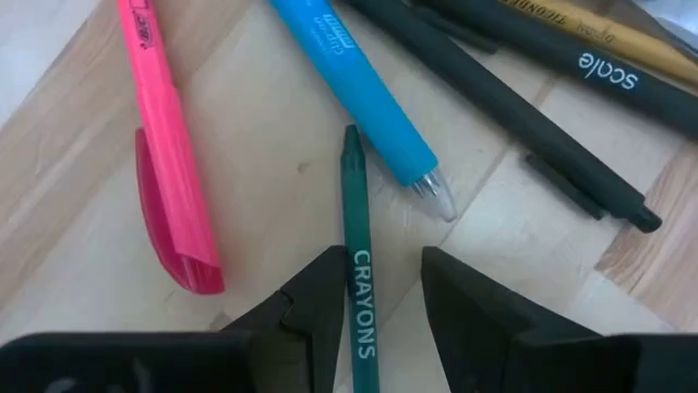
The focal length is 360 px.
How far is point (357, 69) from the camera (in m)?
0.094
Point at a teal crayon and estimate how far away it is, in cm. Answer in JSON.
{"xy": [357, 234], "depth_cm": 10.1}
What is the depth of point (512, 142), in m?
0.105
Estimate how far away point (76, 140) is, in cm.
10.4
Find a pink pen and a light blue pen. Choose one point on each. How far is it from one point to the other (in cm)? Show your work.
Pink pen: pixel (165, 164), depth ≈ 9.5 cm
Light blue pen: pixel (354, 76), depth ≈ 9.4 cm
Gap in the image plane ≈ 5.6 cm
Depth gap = 9.5 − 9.4 = 0.1 cm
Straight-line distance = √(gap in the image plane² + depth gap²) = √(5.6² + 0.1²) = 5.6 cm
